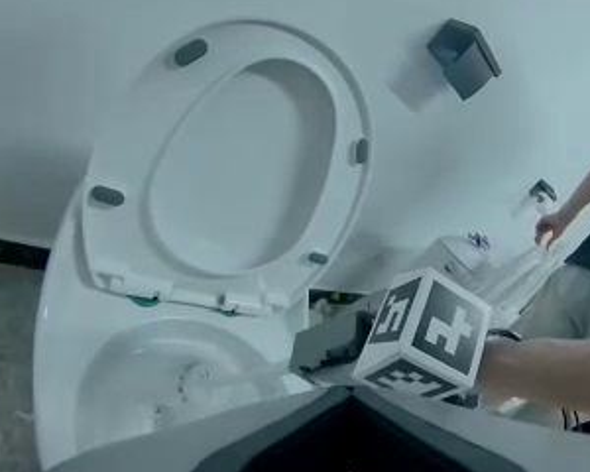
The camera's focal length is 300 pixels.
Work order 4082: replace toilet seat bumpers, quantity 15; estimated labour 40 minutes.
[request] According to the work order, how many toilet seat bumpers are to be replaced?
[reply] The work order specifies that 15 toilet seat bumpers are to be replaced.
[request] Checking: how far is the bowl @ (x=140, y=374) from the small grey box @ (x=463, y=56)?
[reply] 93.7 centimetres.
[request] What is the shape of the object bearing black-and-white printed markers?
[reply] Roughly a cube
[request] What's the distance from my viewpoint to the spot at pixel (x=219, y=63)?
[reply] 31.6 centimetres.
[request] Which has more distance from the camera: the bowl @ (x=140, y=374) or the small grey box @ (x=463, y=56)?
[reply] The small grey box.
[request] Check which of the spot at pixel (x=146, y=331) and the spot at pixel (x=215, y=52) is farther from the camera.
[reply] The spot at pixel (x=146, y=331).
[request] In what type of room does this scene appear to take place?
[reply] A bathroom or toilet
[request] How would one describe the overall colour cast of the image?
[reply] Cool, bluish-green
